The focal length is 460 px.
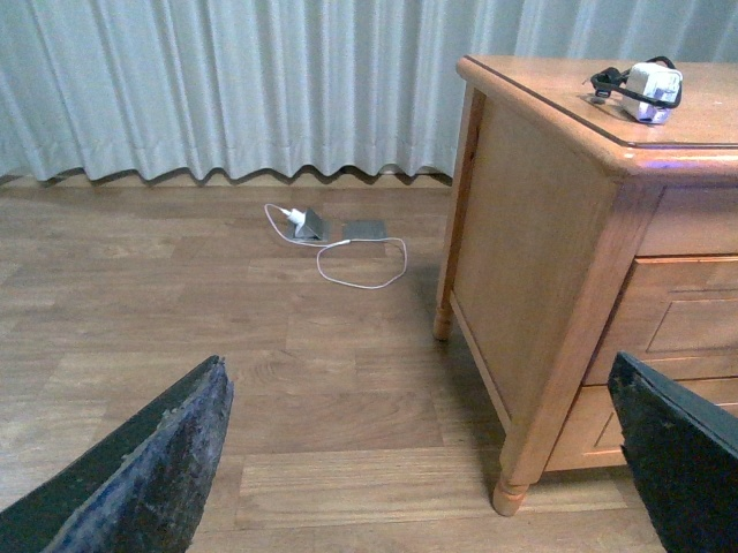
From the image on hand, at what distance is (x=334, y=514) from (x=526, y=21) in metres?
1.434

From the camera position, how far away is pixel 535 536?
2.007 feet

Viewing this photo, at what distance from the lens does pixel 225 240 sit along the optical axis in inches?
49.92

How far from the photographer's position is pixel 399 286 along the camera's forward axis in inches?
43.71

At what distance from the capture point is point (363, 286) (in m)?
1.104

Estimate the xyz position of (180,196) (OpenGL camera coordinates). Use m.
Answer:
(-0.616, 0.284, -1.497)

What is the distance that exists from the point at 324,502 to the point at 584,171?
21.32 inches

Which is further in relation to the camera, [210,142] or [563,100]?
[210,142]

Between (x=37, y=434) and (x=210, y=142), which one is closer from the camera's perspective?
(x=37, y=434)

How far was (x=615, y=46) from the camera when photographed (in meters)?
1.445

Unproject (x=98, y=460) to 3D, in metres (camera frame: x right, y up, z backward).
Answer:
(-0.040, -0.026, -0.068)

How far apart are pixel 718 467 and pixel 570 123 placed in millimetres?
356

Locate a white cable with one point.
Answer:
[363, 263]

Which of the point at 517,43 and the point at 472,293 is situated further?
the point at 517,43

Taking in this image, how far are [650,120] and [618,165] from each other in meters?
0.080

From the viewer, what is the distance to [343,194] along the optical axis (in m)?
1.570

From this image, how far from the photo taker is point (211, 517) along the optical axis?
0.623 meters

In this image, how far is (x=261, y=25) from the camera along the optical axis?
134.1 cm
